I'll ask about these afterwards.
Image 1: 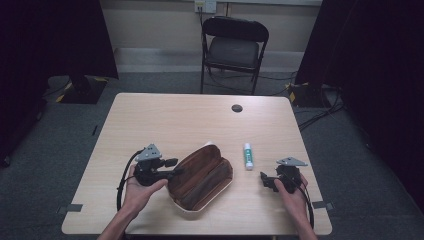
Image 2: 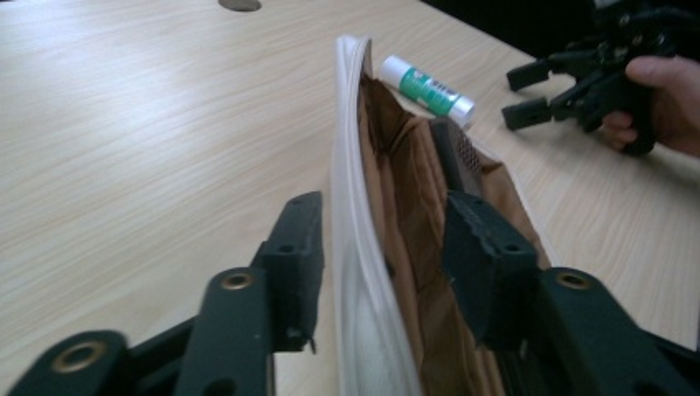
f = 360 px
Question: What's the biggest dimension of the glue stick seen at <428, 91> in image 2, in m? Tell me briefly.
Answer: Tip to tip, the glue stick seen at <428, 91> in image 2 measures about 0.098 meters.

